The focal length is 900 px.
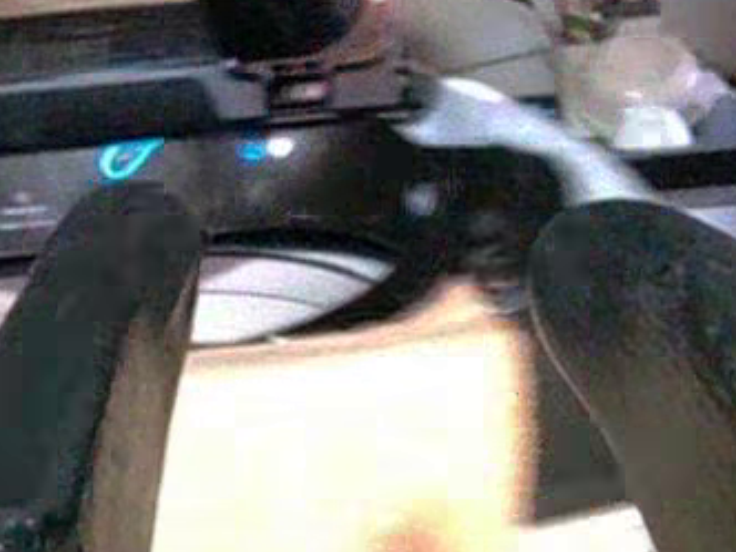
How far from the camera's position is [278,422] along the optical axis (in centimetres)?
25.8

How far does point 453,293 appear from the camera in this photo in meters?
0.31

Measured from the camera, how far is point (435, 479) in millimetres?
265

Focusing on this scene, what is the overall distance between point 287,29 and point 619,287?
1.697 feet

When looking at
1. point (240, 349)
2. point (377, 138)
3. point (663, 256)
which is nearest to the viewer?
point (663, 256)

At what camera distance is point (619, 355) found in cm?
9.0

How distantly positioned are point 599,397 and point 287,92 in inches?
20.14

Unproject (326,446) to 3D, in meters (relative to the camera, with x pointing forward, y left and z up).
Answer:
(0.260, 0.012, -0.047)

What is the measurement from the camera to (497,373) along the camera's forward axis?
26.5cm

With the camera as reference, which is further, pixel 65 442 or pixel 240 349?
pixel 240 349

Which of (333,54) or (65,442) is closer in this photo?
(65,442)

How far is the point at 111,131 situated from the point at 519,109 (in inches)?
11.91

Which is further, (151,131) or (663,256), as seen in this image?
(151,131)

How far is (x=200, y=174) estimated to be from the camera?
0.60m

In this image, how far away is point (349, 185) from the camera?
592 mm

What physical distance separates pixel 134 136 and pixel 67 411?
552 millimetres

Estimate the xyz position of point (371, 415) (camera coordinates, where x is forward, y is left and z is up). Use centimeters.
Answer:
(26.0, -0.1, -3.9)

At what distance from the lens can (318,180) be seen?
0.60 meters

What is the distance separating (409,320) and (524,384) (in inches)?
1.55

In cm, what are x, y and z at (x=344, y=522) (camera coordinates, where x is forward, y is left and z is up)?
(26.3, 0.7, -6.9)

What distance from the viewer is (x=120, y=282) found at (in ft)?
0.26

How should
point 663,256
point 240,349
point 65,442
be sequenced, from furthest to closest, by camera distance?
1. point 240,349
2. point 663,256
3. point 65,442

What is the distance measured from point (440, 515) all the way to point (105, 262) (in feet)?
0.66
